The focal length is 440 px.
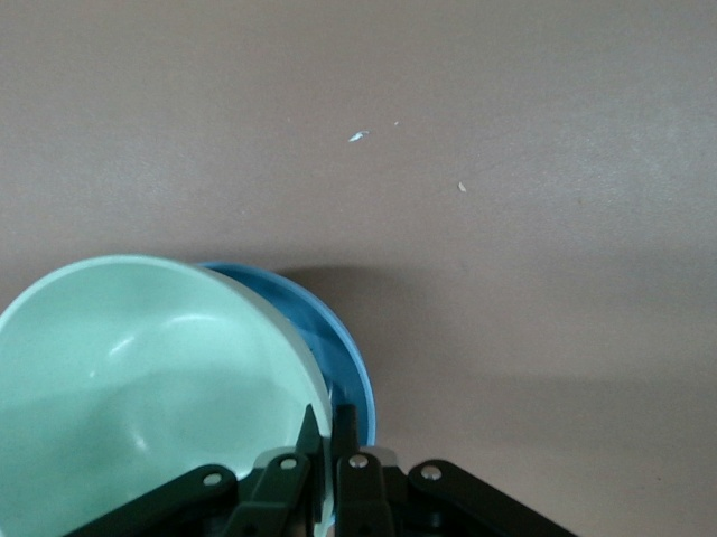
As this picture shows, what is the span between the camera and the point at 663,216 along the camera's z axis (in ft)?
0.65

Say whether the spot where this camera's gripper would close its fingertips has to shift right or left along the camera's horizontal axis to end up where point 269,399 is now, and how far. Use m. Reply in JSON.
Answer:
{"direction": "left", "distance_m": 0.027}

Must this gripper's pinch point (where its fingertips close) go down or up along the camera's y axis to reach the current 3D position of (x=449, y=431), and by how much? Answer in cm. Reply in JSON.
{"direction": "down", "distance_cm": 2.2}

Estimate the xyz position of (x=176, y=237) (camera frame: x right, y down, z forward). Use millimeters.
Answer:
(-97, -17, 227)

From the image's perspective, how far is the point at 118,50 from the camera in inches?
8.61

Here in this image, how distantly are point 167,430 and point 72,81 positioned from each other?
18.5 centimetres

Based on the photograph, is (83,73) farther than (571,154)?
Yes

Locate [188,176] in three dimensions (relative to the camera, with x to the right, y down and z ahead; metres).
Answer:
(-0.089, -0.048, 0.222)

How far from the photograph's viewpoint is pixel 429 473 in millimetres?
109

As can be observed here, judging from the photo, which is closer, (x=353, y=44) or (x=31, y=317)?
(x=31, y=317)

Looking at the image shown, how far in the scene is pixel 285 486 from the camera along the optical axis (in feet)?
0.35

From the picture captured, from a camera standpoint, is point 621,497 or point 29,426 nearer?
point 29,426

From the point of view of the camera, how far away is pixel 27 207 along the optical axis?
0.23 meters

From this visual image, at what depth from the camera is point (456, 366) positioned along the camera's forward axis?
0.22 metres

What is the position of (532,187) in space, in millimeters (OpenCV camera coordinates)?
(80, -39, 202)

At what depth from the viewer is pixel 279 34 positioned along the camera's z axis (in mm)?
208

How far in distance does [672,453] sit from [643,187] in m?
0.13

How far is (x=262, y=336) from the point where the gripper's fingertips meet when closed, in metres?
0.04

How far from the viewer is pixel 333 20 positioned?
0.20m

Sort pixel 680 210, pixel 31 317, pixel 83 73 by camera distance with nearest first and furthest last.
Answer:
1. pixel 31 317
2. pixel 680 210
3. pixel 83 73

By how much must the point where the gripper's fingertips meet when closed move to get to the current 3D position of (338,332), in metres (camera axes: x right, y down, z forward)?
(0.001, -0.032, 0.029)

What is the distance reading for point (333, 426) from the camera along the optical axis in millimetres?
143

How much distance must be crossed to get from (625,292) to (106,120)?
0.27m

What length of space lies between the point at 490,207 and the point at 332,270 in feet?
0.27

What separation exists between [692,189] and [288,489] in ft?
0.69

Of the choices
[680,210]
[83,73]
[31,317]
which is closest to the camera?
[31,317]
